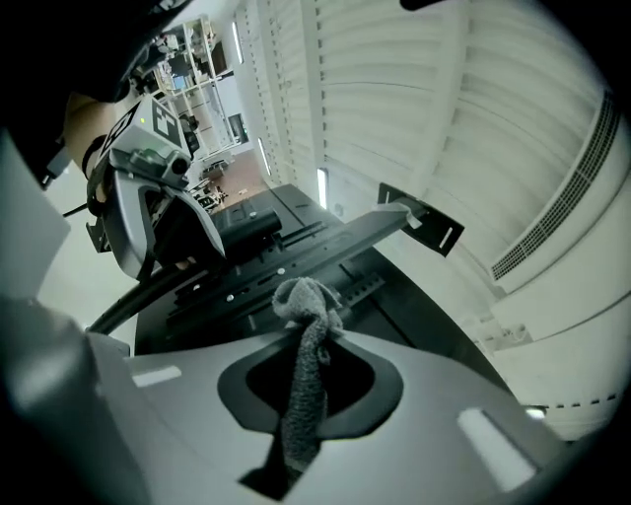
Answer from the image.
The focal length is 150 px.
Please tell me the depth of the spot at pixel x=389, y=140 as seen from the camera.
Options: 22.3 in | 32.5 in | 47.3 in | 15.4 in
47.3 in
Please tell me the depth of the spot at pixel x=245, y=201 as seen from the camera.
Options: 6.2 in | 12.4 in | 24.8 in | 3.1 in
24.8 in
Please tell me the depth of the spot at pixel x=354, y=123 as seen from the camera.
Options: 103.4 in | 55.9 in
55.9 in
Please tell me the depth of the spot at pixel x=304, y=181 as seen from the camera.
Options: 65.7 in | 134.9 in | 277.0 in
134.9 in
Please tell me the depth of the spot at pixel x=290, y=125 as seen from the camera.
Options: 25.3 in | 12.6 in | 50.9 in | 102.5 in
102.5 in
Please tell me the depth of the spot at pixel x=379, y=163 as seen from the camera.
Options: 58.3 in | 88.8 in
58.3 in
